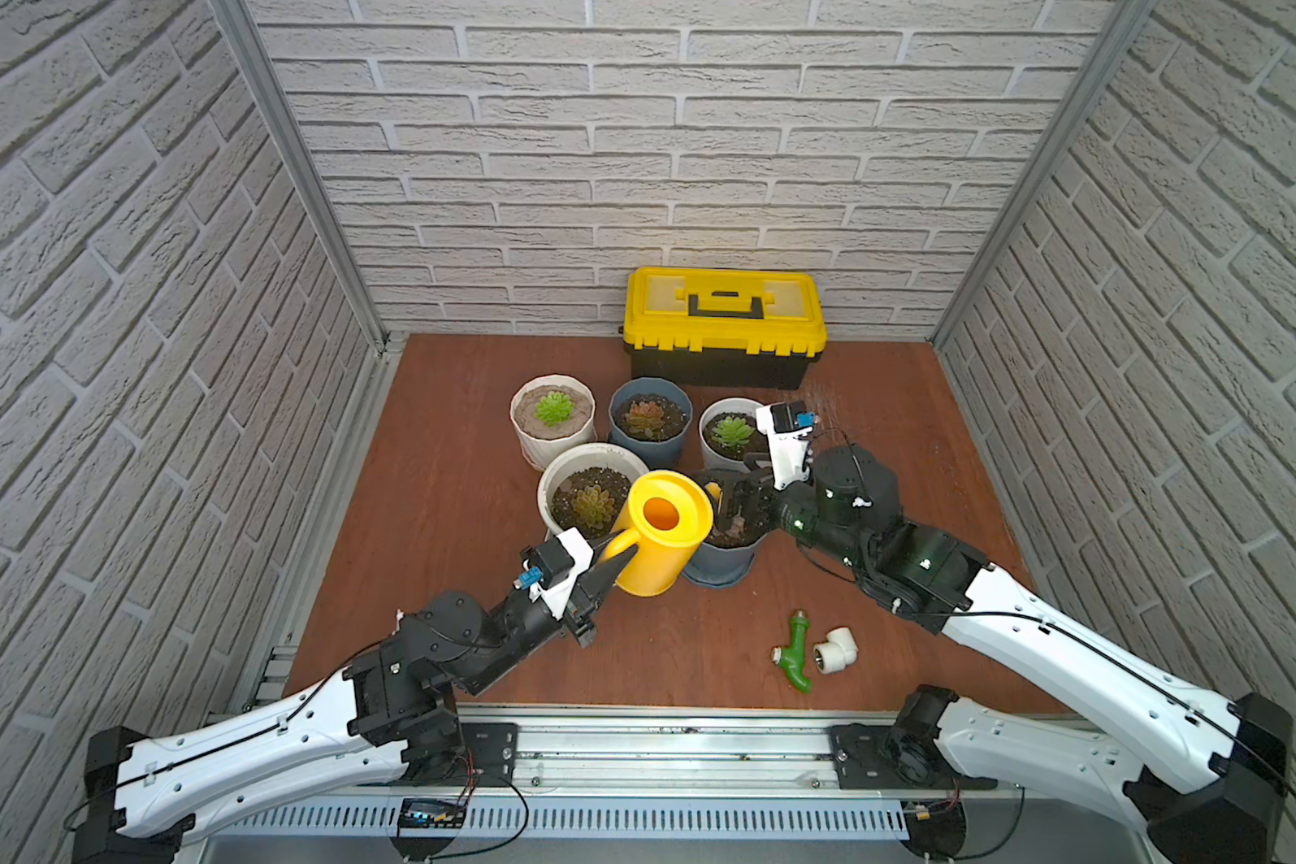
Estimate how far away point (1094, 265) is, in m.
0.857
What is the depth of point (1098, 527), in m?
0.849
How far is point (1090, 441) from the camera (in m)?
0.858
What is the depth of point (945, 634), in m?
0.521
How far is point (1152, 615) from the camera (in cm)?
76.0
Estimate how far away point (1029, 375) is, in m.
0.994
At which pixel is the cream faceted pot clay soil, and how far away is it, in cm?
(551, 414), 95.2 cm
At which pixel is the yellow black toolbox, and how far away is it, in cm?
(716, 327), 101.9 cm
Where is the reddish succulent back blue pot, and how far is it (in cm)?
(644, 417), 96.6 cm
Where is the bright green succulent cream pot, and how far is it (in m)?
(555, 408), 0.956 m
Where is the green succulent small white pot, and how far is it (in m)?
(731, 432), 0.951 m
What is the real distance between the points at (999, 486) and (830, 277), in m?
0.495
